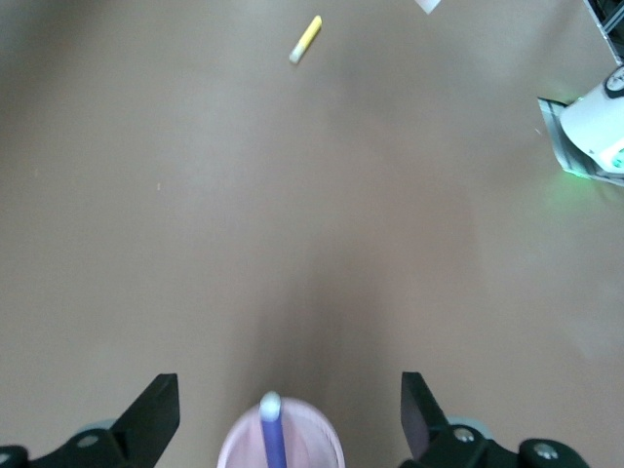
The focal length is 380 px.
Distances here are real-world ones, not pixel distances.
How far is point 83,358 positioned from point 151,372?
0.063 meters

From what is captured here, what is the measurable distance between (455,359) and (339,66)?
1.653 feet

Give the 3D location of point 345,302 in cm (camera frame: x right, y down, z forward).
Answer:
(3.6, 7.5, 44.0)

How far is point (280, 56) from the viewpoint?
0.632 metres

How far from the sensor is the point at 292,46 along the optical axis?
0.652 m

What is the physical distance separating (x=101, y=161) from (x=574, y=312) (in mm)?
646

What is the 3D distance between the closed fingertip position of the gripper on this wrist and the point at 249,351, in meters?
0.237

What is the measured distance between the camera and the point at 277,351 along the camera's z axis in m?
0.394

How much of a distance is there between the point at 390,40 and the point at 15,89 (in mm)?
620

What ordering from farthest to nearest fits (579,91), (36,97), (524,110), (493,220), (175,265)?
(579,91) > (524,110) > (493,220) > (36,97) > (175,265)

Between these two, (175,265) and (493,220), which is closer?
(175,265)

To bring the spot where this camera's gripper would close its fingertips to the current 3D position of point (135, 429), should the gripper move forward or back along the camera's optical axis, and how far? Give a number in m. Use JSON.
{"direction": "back", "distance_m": 0.049}

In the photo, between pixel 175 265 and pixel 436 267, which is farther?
pixel 436 267

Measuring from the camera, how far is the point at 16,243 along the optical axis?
15.16 inches

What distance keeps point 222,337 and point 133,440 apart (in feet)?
0.915

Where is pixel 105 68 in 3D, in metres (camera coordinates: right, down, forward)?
(-0.295, -0.239, 0.527)

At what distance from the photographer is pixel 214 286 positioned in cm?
41.3

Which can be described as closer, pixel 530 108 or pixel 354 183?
pixel 354 183

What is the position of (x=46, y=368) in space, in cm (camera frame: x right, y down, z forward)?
(-24.3, 11.8, 33.9)

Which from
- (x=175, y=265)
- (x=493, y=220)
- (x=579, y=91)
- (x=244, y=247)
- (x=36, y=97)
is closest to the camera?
(x=175, y=265)

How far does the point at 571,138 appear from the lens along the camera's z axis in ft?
2.266

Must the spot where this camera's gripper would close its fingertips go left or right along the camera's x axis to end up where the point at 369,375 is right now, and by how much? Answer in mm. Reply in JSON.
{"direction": "right", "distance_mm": 68}

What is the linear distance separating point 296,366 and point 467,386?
197 millimetres

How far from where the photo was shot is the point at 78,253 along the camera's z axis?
0.394 metres

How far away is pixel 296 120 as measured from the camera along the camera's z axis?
566 mm

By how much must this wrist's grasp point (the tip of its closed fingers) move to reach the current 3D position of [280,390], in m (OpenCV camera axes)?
(-0.024, 0.090, 0.212)

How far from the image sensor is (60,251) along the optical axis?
0.392m
